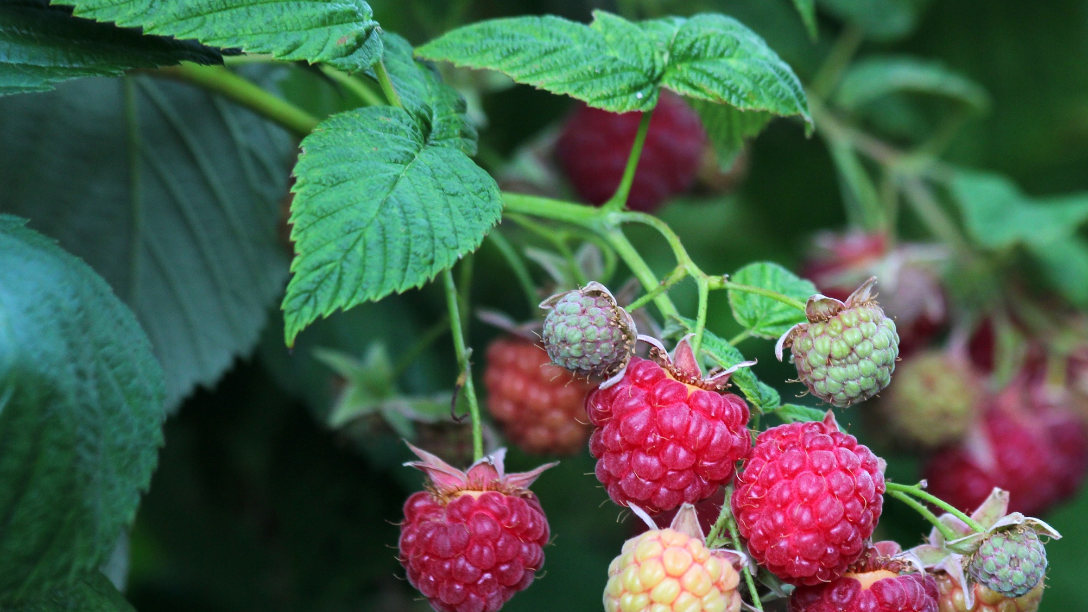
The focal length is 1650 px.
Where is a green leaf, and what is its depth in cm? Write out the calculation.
Position in the image: (631, 61)
Edges: (424, 46), (799, 81)
Span in the image = √((799 − 424)² + (81 − 46)²) = 377 px
Physical span ≈ 4.9 cm
Distance from the camera = focal length × physical span ÷ span in the image = 1650 × 4.9 ÷ 377 = 21.4 cm
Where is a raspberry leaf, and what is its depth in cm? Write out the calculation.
Position in the image: (381, 209)
Edges: (282, 305), (461, 138)
Span in the image = √((461 − 282)² + (305 − 138)²) = 245 px
Physical span ≈ 2.9 cm
Distance from the camera = focal length × physical span ÷ span in the image = 1650 × 2.9 ÷ 245 = 19.5 cm
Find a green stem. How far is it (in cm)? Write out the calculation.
Position in the image: (464, 363)
Edges: (446, 269), (481, 458)
Span in the image = √((481 − 446)² + (458 − 269)²) = 192 px
Physical span ≈ 2.4 cm
Distance from the camera = focal length × physical span ÷ span in the image = 1650 × 2.4 ÷ 192 = 20.6 cm
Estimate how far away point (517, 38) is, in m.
0.215
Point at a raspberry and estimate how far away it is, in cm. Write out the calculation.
Position in the image: (666, 433)
Edges: (597, 473), (734, 395)
Span in the image = √((734 − 597)² + (473 − 395)²) = 158 px
Physical span ≈ 1.9 cm
Distance from the camera = focal length × physical span ÷ span in the image = 1650 × 1.9 ÷ 158 = 19.8 cm
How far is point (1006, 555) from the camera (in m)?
0.200
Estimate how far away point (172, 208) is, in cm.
25.7
